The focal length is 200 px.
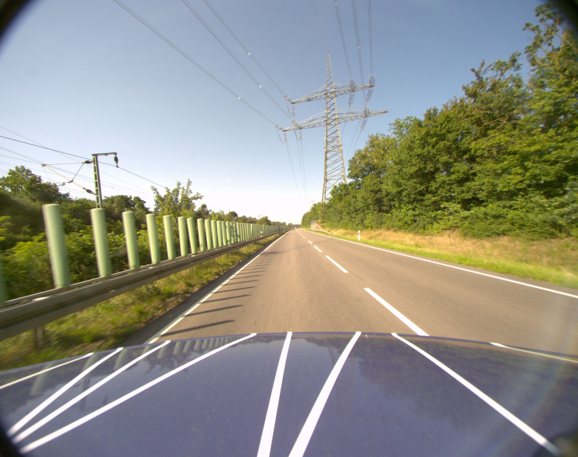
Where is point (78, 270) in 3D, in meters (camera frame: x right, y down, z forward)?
(-5.91, 1.11, 5.67)

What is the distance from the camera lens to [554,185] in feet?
27.8

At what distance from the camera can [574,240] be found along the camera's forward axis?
7.52 metres

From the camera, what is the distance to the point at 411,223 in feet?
56.3

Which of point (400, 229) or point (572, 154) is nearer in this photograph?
point (572, 154)

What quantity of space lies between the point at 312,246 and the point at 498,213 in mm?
11230

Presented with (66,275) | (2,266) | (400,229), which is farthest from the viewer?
(400,229)

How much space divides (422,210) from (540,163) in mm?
7992

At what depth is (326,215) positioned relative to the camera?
207 ft

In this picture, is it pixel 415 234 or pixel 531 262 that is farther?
pixel 415 234

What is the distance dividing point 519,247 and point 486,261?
1.84 metres

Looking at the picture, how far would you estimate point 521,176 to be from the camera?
9.03 metres

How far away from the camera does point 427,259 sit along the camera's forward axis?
30.9 feet

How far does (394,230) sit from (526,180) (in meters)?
11.2

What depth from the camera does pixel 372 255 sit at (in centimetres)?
1133

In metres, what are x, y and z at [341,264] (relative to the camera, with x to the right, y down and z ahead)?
(2.33, 1.50, 9.13)

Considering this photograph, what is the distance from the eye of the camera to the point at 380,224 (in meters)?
23.5

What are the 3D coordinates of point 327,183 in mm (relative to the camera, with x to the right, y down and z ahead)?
(13792, -17789, 76103)

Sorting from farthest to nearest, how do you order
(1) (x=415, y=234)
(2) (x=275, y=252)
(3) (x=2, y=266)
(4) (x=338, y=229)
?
(4) (x=338, y=229) → (1) (x=415, y=234) → (2) (x=275, y=252) → (3) (x=2, y=266)

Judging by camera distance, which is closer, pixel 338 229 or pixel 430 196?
pixel 430 196

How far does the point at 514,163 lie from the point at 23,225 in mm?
47008

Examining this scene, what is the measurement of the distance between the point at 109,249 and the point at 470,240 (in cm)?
1678

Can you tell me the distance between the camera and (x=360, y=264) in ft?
29.6
